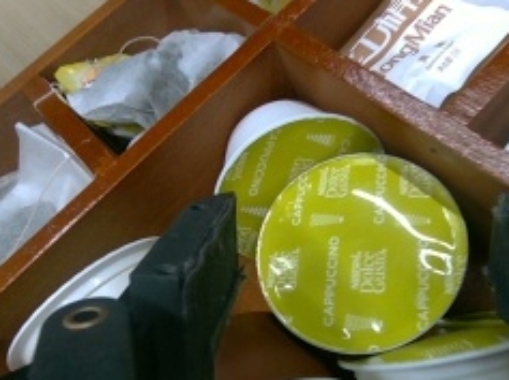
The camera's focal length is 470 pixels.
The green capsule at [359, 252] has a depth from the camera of 4 in.
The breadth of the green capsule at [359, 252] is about 2 in.
